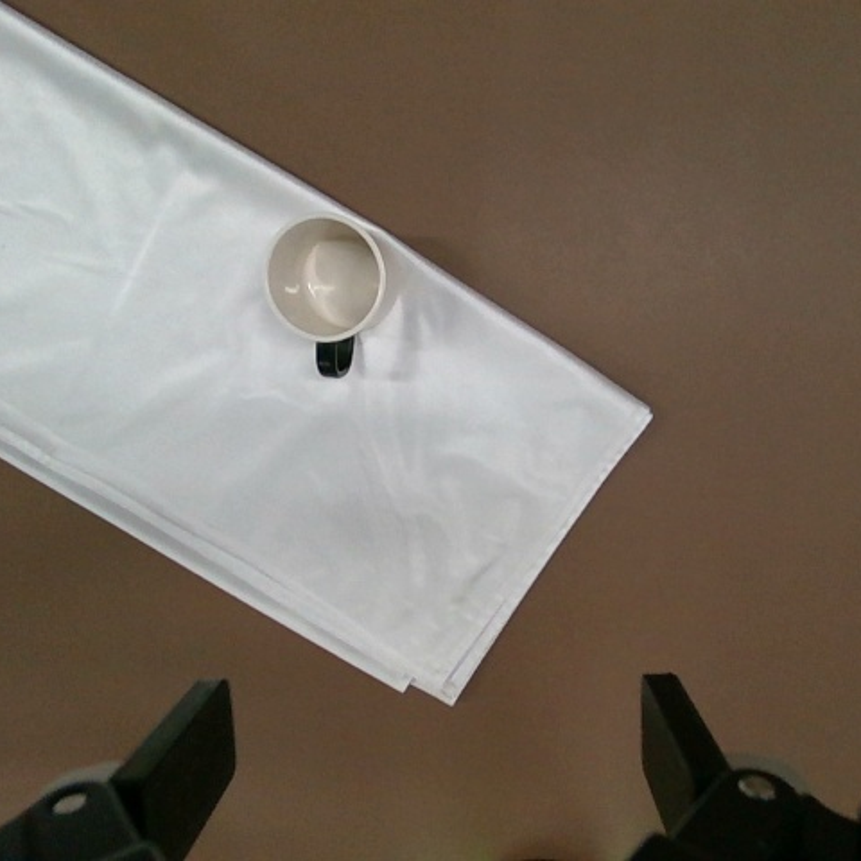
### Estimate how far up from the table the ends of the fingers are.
45.5 centimetres

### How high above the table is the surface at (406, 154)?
0.0 centimetres

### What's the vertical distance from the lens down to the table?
60.6 centimetres

